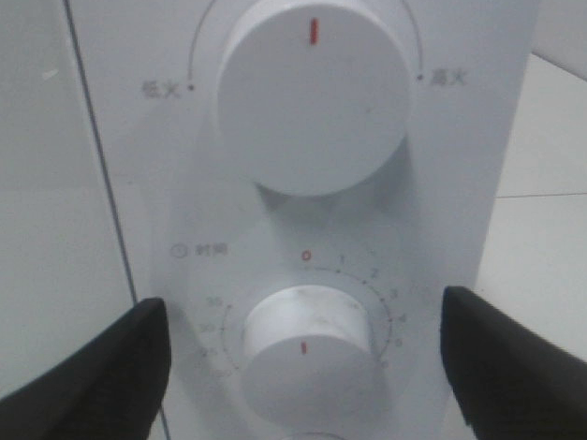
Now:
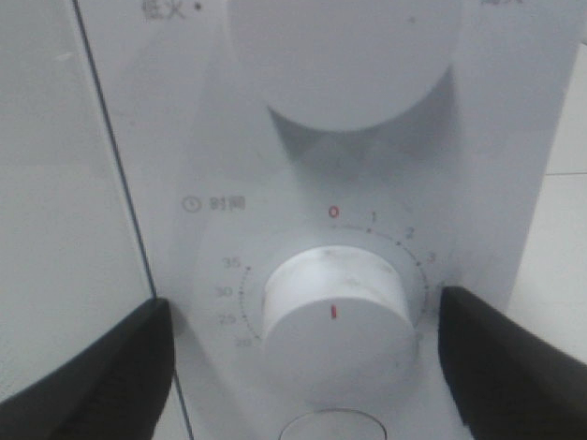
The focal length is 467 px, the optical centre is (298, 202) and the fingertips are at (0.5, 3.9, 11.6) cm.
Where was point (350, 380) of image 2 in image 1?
[320, 408]
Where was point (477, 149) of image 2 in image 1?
[431, 200]
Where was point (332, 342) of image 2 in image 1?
[303, 374]
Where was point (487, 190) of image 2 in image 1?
[441, 234]
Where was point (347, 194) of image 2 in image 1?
[318, 240]
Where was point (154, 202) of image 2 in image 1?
[146, 249]
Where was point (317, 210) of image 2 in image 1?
[292, 254]
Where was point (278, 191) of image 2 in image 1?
[257, 239]
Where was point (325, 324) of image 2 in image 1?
[296, 359]
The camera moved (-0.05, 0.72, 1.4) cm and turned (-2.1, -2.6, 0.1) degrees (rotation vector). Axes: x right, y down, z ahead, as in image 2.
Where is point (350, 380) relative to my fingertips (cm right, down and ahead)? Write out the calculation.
In image 1: (320, 408)
Lens distortion: small
With the camera's turn undone = (320, 408) rotated by (2.1, 2.6, -0.1) degrees = (341, 388)
Shift in x = 341 - 350 = -9 px, too small to triangulate
Depth by eye: about 11.3 cm
Right of the camera = (x - centre x) * depth / focal length = (350 - 298) * 11.3 / 467 = 1.3 cm
Down from the camera = (y - centre y) * depth / focal length = (380 - 202) * 11.3 / 467 = 4.3 cm
Offset = (right, down, depth) - fingertips = (1.3, 4.3, 11.3) - (0.5, 3.9, 11.6) = (0.8, 0.4, -0.3) cm
Between the fingers? yes
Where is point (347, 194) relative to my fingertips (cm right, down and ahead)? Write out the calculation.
In image 1: (318, 240)
Lens distortion: small
With the camera's turn undone = (318, 240) rotated by (2.1, 2.6, -0.1) degrees = (339, 223)
Shift in y = 223 - 194 = 29 px
Pixels from centre = 223 - 202 = 21 px
Depth = (focal length * move down - pixels from centre * move ahead) / shift = (467 * 0.72 - 21 * 1.4) / 29 = (336.24 - 29.4) / 29 = 306.84 / 29 = 10.6 cm
Right of the camera = (x - centre x) * depth / focal length = (347 - 298) * 10.6 / 467 = 1.1 cm
Down from the camera = (y - centre y) * depth / focal length = (194 - 202) * 10.6 / 467 = -0.2 cm
Offset = (right, down, depth) - fingertips = (1.1, -0.2, 10.6) - (0.5, 3.9, 11.6) = (0.6, -4.1, -1.0) cm
Between the fingers? no
